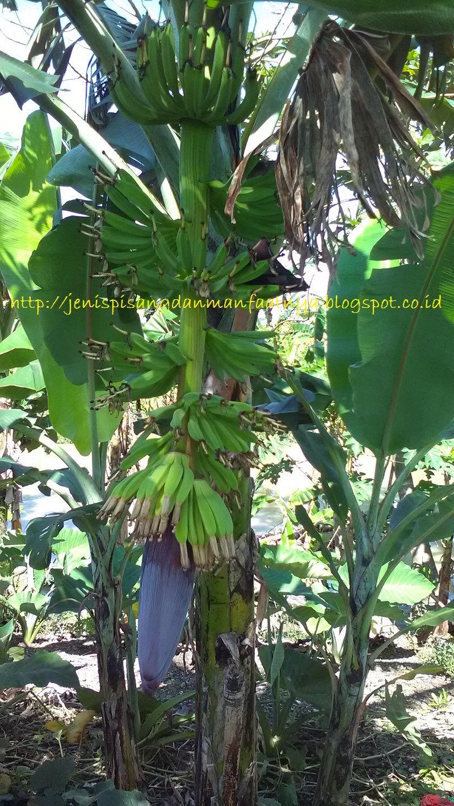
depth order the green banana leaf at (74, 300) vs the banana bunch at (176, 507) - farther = the green banana leaf
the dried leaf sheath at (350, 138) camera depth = 1090 mm
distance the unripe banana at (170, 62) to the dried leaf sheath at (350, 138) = 330 mm
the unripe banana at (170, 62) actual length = 144 mm
